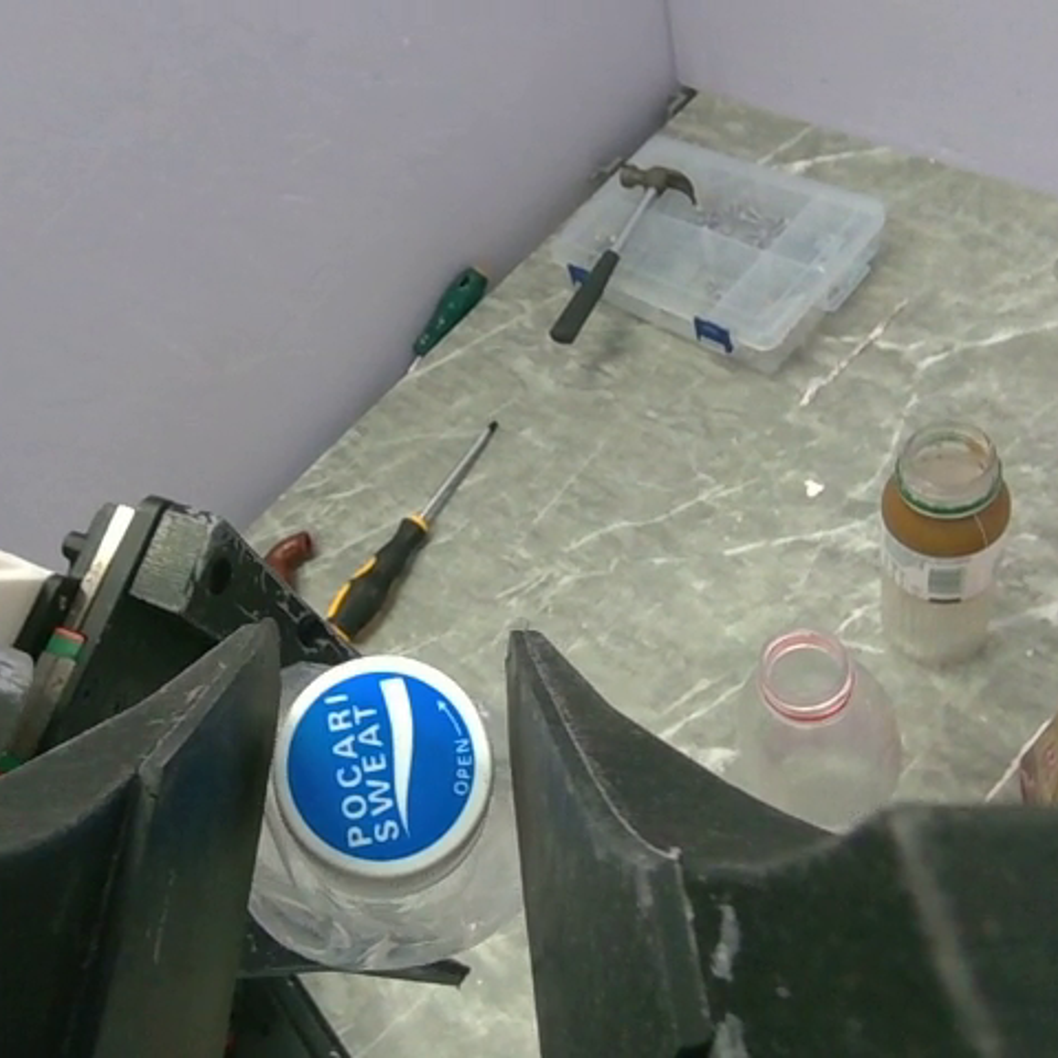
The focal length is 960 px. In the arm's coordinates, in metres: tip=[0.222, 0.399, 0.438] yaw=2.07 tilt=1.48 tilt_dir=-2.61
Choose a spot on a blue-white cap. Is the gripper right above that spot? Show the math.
Blue-white cap: at (384, 750)
Going straight down, the gripper lands at: (762, 1013)
Offset right in the picture ≈ 0.007 m, ignoring height (the point only appears left of the landing spot because of the viewpoint)
Offset up in the picture ≈ -0.023 m, ignoring height (the point only appears above the landing spot because of the viewpoint)
Picture right, in the arm's axes = (cos(yaw), sin(yaw)) = (cos(2.07), sin(2.07)) = (-0.479, 0.878)
Picture up, in the arm's axes = (-sin(yaw), cos(yaw)) = (-0.878, -0.479)
Move = offset right × picture right + offset up × picture up = 0.007 × (-0.479, 0.878) + (-0.023) × (-0.878, -0.479) = (0.017, 0.017) m
Goal = tip + move = (0.222, 0.399) + (0.017, 0.017) = (0.239, 0.416) m
Length of the move = √(0.017² + 0.017²) = 0.024 m
Lined up (within 0.02 m)? 0.024 ≥ 0.02, so no
